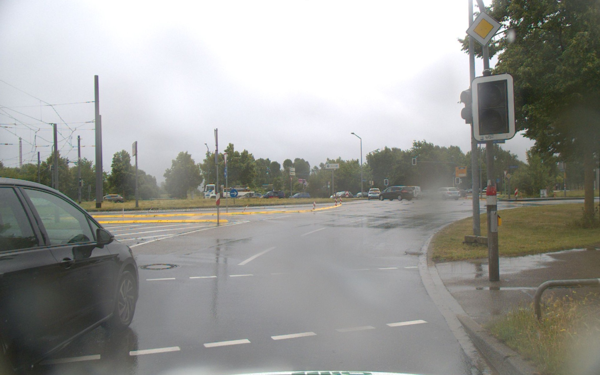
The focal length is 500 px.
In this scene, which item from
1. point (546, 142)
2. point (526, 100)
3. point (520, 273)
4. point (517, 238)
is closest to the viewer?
point (520, 273)

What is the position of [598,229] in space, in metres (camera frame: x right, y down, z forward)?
(9.36, 1.36, 16.10)

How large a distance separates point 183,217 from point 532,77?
16752mm

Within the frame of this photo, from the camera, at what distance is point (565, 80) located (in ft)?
48.2

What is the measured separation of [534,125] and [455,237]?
9.69 meters

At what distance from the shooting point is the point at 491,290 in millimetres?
7456

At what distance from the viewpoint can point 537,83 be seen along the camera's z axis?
56.1ft

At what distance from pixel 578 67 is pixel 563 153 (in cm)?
944

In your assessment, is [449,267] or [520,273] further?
[449,267]

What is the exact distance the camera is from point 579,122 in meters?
17.4

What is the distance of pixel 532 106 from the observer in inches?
600

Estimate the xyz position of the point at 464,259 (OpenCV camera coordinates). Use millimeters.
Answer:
(3375, 1500, 10645)

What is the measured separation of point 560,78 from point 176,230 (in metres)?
13.3

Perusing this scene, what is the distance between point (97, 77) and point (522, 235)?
29451mm

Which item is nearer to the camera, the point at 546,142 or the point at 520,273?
the point at 520,273

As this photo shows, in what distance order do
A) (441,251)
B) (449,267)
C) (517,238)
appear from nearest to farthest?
(449,267) → (441,251) → (517,238)

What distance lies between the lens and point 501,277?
8125mm

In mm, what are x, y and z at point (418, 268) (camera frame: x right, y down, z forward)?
(2226, 1561, 9859)

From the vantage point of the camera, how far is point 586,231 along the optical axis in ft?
52.6

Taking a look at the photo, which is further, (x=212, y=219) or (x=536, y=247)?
(x=212, y=219)

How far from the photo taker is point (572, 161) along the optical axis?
1881 cm

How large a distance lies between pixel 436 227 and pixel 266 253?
226 inches

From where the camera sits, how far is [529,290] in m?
7.40
